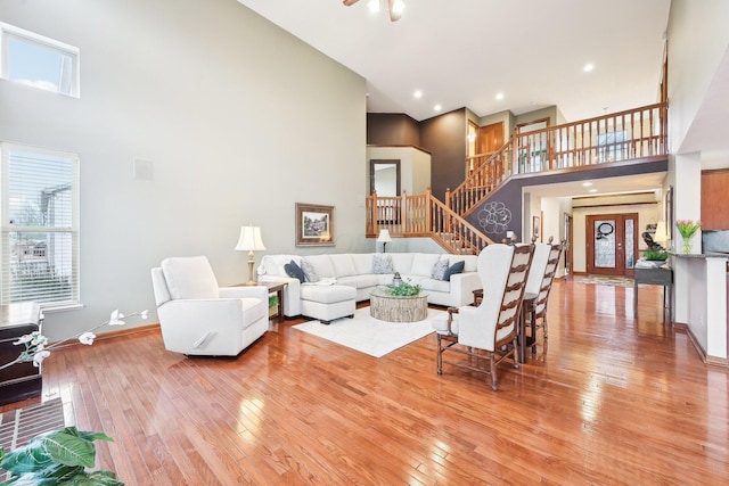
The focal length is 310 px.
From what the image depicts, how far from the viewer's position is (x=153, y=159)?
4.18 metres

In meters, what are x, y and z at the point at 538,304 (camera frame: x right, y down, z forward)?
(1.86, 0.66, 3.36)

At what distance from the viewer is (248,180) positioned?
5.21 meters

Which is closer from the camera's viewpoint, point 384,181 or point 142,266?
point 142,266

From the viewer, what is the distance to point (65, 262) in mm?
3568

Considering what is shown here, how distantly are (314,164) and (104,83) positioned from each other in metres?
3.33

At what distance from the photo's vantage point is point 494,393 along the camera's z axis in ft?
8.06

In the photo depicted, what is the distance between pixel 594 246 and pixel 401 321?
9.99m

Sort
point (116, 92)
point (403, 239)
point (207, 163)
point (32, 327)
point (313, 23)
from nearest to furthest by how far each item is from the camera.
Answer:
point (32, 327) → point (116, 92) → point (207, 163) → point (313, 23) → point (403, 239)

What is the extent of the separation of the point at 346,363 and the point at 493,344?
1356 millimetres

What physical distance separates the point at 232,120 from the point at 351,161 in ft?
9.10

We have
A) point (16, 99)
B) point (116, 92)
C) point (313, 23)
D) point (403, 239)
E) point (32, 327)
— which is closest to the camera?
point (32, 327)

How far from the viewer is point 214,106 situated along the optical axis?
15.7ft

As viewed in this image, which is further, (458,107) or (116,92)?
(458,107)

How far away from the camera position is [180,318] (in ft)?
10.3

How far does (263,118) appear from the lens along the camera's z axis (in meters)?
5.43

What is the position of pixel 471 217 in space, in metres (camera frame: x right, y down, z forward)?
(2.68, -0.63, 7.89)

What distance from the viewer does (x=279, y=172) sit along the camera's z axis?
5.69 m

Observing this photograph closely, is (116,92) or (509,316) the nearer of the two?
(509,316)

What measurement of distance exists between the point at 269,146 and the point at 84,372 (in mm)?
4014

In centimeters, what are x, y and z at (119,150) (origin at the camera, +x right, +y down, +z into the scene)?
(-305, -115, 390)

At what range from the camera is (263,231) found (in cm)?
545

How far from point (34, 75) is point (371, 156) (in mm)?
6723
